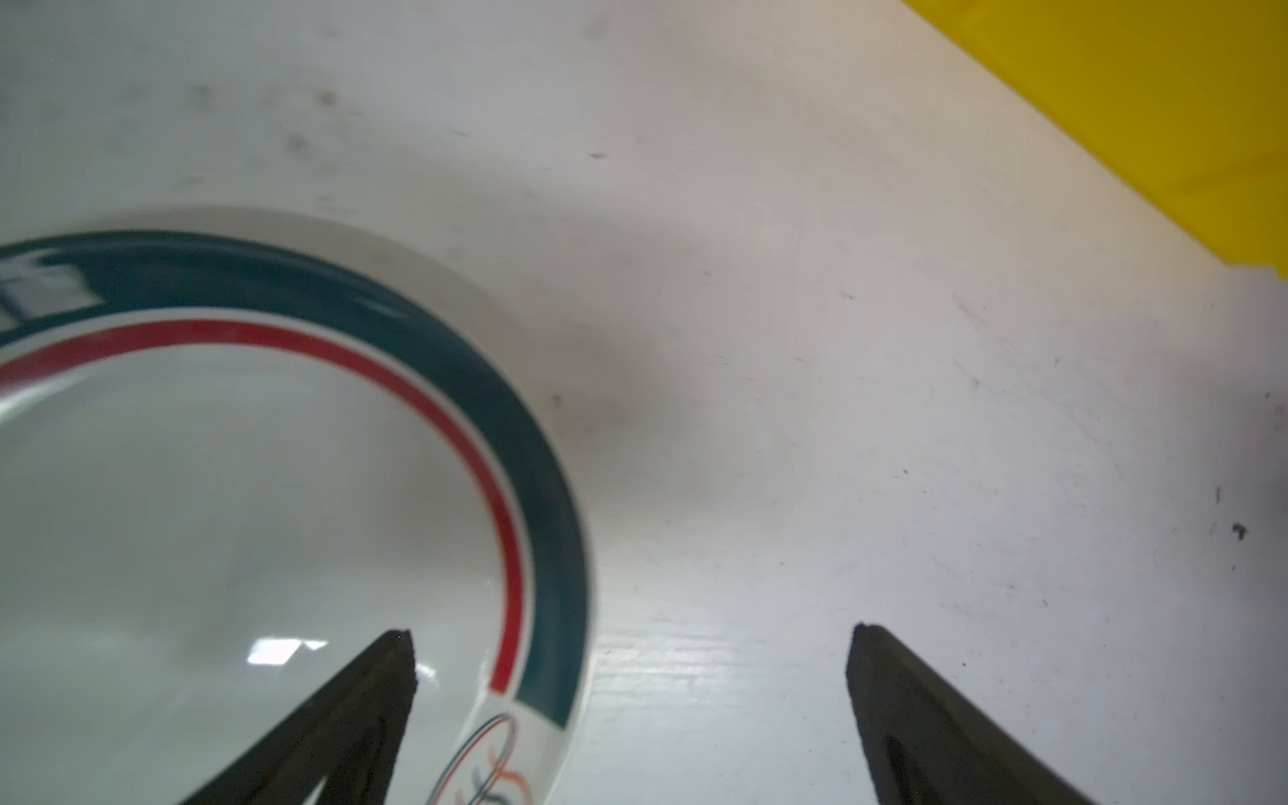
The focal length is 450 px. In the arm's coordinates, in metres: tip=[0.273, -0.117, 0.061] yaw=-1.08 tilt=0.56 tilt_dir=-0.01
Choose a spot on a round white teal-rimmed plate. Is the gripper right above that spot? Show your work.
Round white teal-rimmed plate: pixel (284, 476)
Spot straight below the gripper: (586, 575)
Gap right in the picture ≈ -0.081 m
Gap up in the picture ≈ 0.032 m
Picture right, in the arm's axes = (cos(yaw), sin(yaw)) = (cos(-1.08), sin(-1.08)) = (0.471, -0.882)
Picture up, in the arm's axes = (-sin(yaw), cos(yaw)) = (0.882, 0.471)
Move = gap right × picture right + gap up × picture up = -0.081 × (0.471, -0.882) + 0.032 × (0.882, 0.471) = (-0.010, 0.087) m
New position = tip + move = (0.273, -0.117) + (-0.010, 0.087) = (0.263, -0.030) m
Length of the move = √((-0.010)² + 0.087²) = 0.088 m
Lined up (within 0.02 m)? 0.088 ≥ 0.02, so no
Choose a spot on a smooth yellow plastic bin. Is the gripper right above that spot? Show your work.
Smooth yellow plastic bin: pixel (1156, 79)
Spot straight below the gripper: (586, 575)
Gap right in the picture ≈ 0.211 m
Gap up in the picture ≈ 0.163 m
Picture right, in the arm's axes = (cos(yaw), sin(yaw)) = (cos(-1.08), sin(-1.08)) = (0.471, -0.882)
Picture up, in the arm's axes = (-sin(yaw), cos(yaw)) = (0.882, 0.471)
Move = gap right × picture right + gap up × picture up = 0.211 × (0.471, -0.882) + 0.163 × (0.882, 0.471) = (0.243, -0.109) m
New position = tip + move = (0.273, -0.117) + (0.243, -0.109) = (0.516, -0.226) m
Length of the move = √(0.243² + (-0.109)²) = 0.266 m
Lined up (within 0.02 m)? 0.266 ≥ 0.02, so no
